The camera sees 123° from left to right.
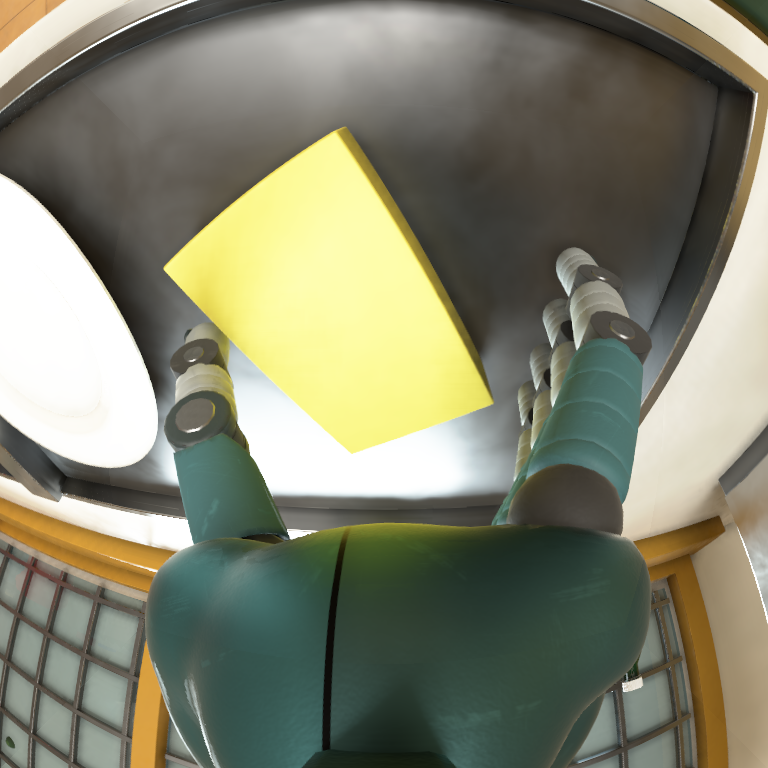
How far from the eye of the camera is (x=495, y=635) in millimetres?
26

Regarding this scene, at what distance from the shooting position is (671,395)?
217 millimetres

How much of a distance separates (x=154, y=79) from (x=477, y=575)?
0.17 m

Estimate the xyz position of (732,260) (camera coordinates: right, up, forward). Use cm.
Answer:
(21.5, 7.6, 13.5)

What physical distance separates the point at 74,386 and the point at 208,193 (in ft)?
0.60

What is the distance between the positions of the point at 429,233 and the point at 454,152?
0.115ft

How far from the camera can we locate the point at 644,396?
17.1cm

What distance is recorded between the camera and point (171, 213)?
0.403 ft

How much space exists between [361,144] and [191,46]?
0.08m

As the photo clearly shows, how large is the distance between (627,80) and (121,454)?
0.38 meters

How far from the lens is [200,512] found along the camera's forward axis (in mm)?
74

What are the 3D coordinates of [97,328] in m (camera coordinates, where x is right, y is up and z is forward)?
(-0.150, 0.029, 0.143)

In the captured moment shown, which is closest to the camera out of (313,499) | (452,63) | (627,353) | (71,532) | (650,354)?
(627,353)

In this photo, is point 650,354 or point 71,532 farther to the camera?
point 71,532

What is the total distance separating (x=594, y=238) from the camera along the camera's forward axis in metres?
0.13

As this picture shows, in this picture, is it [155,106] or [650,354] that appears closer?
[155,106]

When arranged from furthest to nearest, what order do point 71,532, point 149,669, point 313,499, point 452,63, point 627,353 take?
point 71,532, point 149,669, point 313,499, point 452,63, point 627,353

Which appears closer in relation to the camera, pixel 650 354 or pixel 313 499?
pixel 650 354

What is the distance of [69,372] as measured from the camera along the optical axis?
17.9 cm

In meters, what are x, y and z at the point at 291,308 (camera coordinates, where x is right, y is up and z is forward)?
(-0.034, 0.028, 0.125)

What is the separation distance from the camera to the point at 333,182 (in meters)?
0.09

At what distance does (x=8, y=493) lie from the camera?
1.445ft

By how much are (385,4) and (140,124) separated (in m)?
0.10
